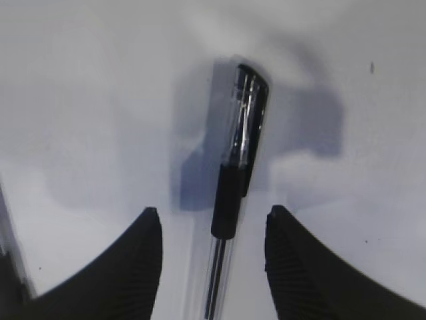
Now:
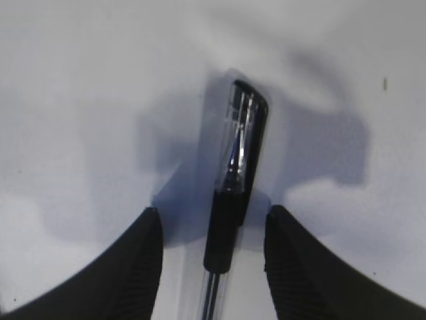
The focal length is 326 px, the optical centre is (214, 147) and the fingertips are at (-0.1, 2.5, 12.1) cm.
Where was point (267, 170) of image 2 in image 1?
[268, 145]
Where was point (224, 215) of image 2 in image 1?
[230, 185]
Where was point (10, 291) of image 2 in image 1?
[35, 260]
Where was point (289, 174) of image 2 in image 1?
[287, 148]
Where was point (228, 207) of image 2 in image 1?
[233, 178]
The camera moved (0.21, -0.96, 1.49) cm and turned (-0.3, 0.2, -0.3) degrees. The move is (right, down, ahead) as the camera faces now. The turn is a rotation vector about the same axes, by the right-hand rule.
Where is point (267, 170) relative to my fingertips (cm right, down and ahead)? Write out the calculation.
Same point in image 1: (268, 145)
Lens distortion: small
Corrected for the turn = (268, 145) rotated by (0.3, -0.2, 0.3) degrees = (267, 144)
Shift in y = 144 - 170 = -26 px
Pixels from centre = 144 - 147 = -3 px
Depth = (focal length * move down - pixels from centre * move ahead) / shift = (326 * (-0.96) - (-3) * 1.49) / (-26) = (-312.96 - (-4.47)) / (-26) = -308.49 / (-26) = 11.9 cm
Right of the camera = (x - centre x) * depth / focal length = (267 - 214) * 11.9 / 326 = 1.9 cm
Down from the camera = (y - centre y) * depth / focal length = (170 - 147) * 11.9 / 326 = 0.8 cm
Offset = (right, down, depth) - fingertips = (1.9, 0.8, 11.9) - (-0.1, 2.5, 12.1) = (2.0, -1.7, -0.2) cm
Between the fingers? maybe
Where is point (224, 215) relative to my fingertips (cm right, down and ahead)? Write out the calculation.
Same point in image 1: (230, 185)
Lens distortion: small
Corrected for the turn = (230, 185) rotated by (0.3, -0.2, 0.3) degrees = (229, 183)
Shift in y = 183 - 215 = -32 px
Pixels from centre = 183 - 147 = 36 px
Depth = (focal length * move down - pixels from centre * move ahead) / shift = (326 * (-0.96) - 36 * 1.49) / (-32) = (-312.96 - 53.64) / (-32) = -366.6 / (-32) = 11.5 cm
Right of the camera = (x - centre x) * depth / focal length = (224 - 214) * 11.5 / 326 = 0.4 cm
Down from the camera = (y - centre y) * depth / focal length = (215 - 147) * 11.5 / 326 = 2.4 cm
Offset = (right, down, depth) - fingertips = (0.4, 2.4, 11.5) - (-0.1, 2.5, 12.1) = (0.5, -0.1, -0.6) cm
Between the fingers? yes
